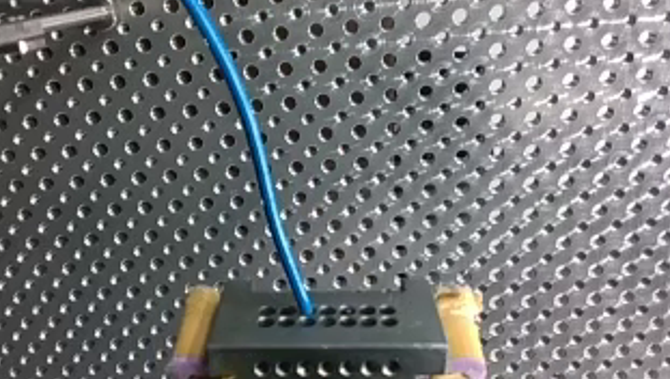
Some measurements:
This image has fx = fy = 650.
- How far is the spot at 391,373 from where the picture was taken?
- Approx. 10.6 cm
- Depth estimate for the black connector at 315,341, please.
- Approx. 10.6 cm
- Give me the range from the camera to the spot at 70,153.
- Approx. 40.4 cm
